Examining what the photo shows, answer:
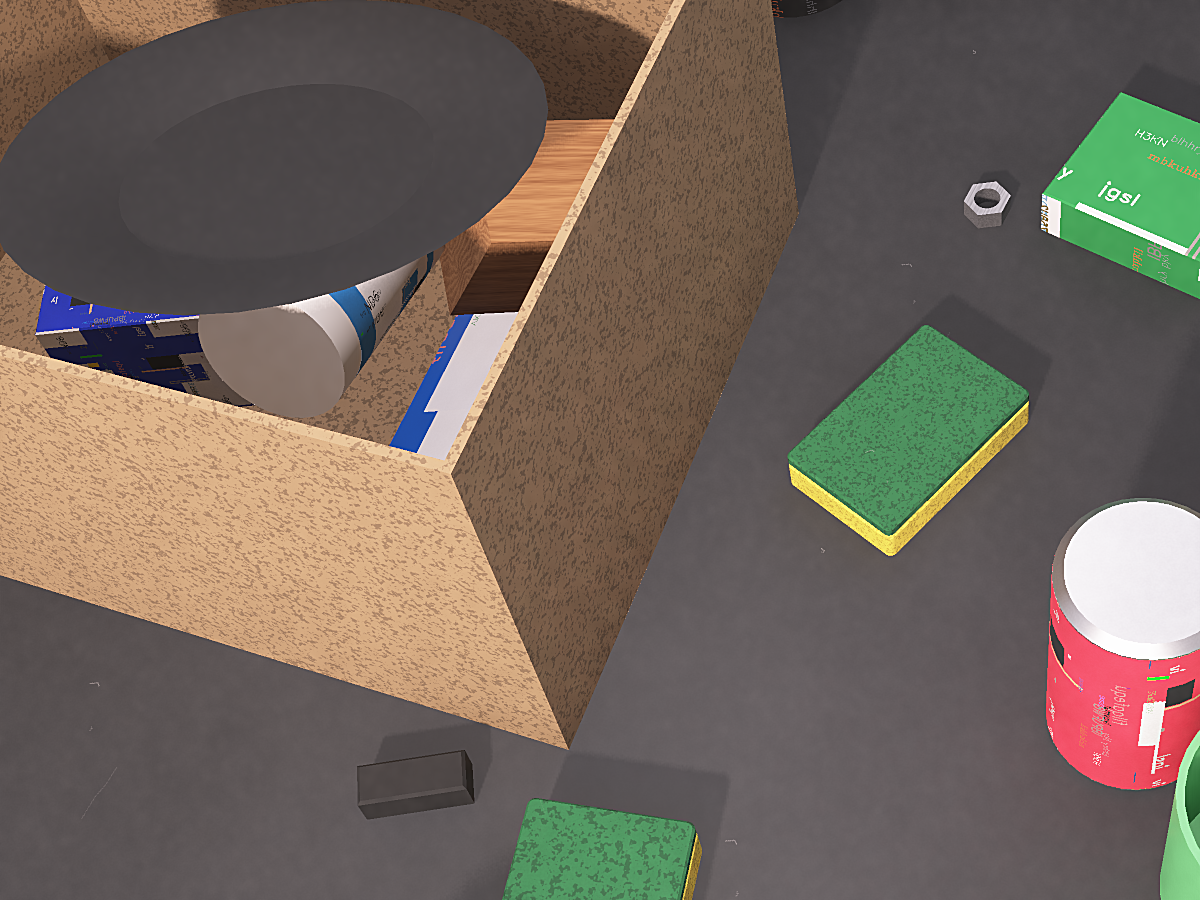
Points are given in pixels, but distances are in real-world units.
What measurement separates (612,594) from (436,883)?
0.461 ft

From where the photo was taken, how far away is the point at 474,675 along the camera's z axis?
815 mm

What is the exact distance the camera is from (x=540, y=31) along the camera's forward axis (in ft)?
3.067

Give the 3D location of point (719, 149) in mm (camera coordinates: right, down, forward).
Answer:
(51, -127, 847)

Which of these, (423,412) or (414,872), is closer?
(414,872)

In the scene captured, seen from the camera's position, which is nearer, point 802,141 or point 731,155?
point 731,155

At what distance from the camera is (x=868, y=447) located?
0.875m

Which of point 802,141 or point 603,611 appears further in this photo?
point 802,141

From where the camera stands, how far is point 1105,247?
0.931m

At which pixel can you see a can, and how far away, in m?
(1126, 642), 0.699 m

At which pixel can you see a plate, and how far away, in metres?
(269, 157), 0.836 metres

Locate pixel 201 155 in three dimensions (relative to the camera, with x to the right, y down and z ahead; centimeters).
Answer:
(-16.8, -12.4, 84.4)

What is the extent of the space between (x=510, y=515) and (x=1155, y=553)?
231 millimetres

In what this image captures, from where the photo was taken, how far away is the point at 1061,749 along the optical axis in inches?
31.51

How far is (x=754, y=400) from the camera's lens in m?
0.928

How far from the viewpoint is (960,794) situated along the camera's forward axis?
31.77 inches

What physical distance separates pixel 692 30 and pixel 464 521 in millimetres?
224

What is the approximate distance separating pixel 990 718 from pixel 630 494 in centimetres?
17.5

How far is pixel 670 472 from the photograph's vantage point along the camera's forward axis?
2.914 ft
